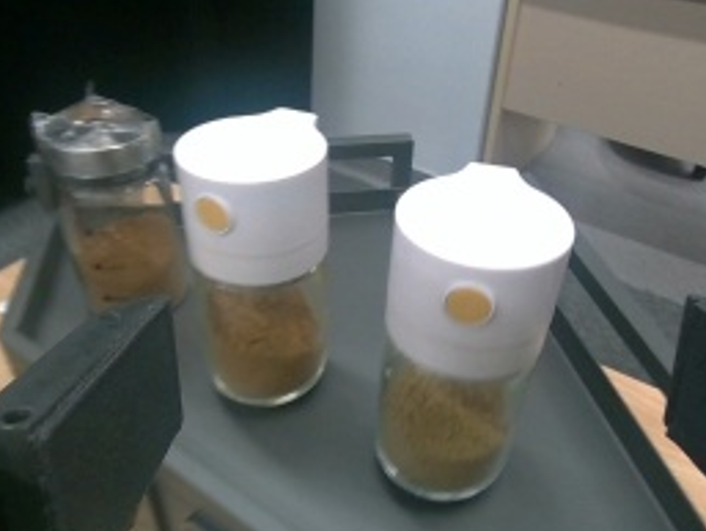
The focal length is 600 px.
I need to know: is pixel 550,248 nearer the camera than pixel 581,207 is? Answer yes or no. yes
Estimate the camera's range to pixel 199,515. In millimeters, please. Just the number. 257
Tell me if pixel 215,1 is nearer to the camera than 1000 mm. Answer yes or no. no
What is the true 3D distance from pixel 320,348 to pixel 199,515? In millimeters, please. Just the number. 92
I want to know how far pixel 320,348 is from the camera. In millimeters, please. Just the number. 292
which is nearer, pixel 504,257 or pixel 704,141 pixel 504,257
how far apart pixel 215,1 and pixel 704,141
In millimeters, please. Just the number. 1431
